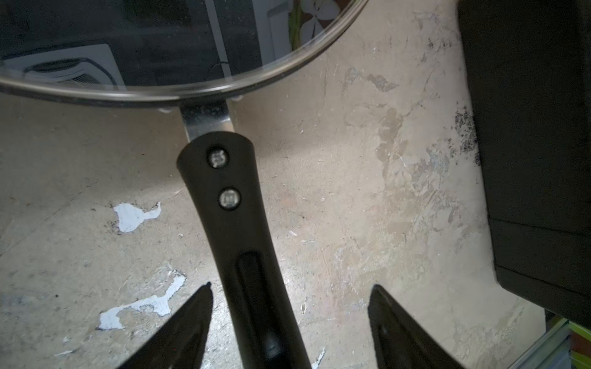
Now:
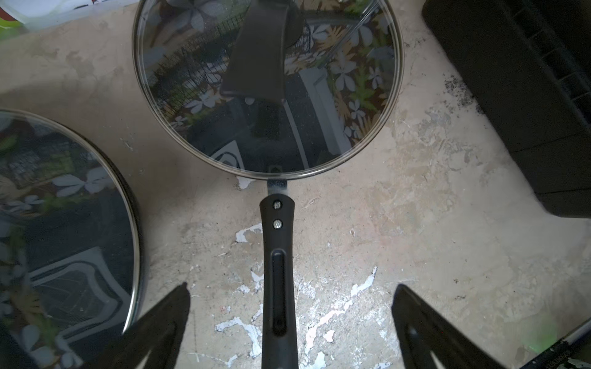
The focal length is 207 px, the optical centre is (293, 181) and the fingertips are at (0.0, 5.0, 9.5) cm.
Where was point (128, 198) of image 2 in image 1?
out of view
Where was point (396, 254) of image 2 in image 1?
[350, 334]
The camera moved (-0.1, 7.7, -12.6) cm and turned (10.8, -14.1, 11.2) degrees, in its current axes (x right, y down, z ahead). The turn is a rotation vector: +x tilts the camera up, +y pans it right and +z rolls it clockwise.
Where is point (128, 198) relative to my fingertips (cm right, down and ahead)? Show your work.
Match in image 1: out of view, so can't triangulate
Depth ~ 19.9 cm
Right of the camera = (x - centre x) * depth / focal length = (128 - 293) * 19.9 / 207 = -15.9 cm
Down from the camera = (y - centre y) * depth / focal length = (198 - 181) * 19.9 / 207 = 1.6 cm
Offset = (right, down, depth) - fingertips = (-15.9, 1.6, 19.9) - (0.0, 5.0, 9.5) = (-15.9, -3.4, 10.4) cm
Between the fingers? no
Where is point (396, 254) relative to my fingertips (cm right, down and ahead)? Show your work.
Match in image 1: (350, 334)
Lens distortion: small
With the camera's turn undone = (350, 334) rotated by (-10.8, 14.1, -11.2) degrees = (474, 409)
Disparity in y = 409 - 254 = 155 px
Pixels from centre = 409 - 181 = 228 px
Depth = (focal length * move down - pixels from centre * move ahead) / disparity = (207 * 7.7 - 228 * (-12.6)) / 155 = (1593.9 - (-2872.8)) / 155 = 4466.7 / 155 = 28.8 cm
Right of the camera ~ 14.3 cm
Down from the camera ~ 9.6 cm
Offset = (right, down, depth) - fingertips = (14.3, 9.6, 28.8) - (0.0, 5.0, 9.5) = (14.3, 4.6, 19.3) cm
Between the fingers? no
